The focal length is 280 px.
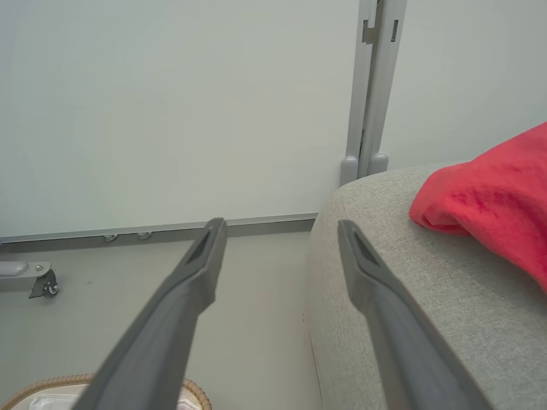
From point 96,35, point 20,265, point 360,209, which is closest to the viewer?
point 360,209

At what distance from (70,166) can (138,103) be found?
0.231m

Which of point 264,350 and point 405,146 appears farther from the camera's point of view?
point 405,146

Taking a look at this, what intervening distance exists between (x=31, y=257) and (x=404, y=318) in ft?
3.301

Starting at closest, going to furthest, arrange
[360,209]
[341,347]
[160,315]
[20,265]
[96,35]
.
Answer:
[160,315] → [341,347] → [360,209] → [96,35] → [20,265]

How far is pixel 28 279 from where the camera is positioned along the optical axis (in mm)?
689

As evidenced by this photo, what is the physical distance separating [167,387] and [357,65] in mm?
592

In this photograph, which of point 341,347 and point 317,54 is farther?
point 317,54

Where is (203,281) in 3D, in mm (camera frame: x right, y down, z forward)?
(-21, 23, 84)

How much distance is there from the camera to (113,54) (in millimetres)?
492

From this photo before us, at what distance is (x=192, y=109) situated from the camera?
0.559 meters

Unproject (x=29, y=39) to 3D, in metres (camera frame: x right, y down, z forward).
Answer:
(-0.430, -0.293, 0.465)

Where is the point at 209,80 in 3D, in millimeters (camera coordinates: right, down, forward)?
(-122, -238, 529)

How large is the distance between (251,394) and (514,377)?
0.418 m

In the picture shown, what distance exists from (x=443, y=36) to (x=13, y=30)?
2.513 feet

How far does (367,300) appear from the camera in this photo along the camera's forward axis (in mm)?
81

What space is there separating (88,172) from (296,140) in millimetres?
476

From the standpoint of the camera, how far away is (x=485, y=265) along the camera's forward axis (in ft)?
0.734

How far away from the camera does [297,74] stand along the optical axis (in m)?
0.534

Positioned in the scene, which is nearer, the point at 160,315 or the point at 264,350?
the point at 160,315

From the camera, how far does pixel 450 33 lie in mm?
503

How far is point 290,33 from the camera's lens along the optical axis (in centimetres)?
49.2

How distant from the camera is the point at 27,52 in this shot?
47.7 cm
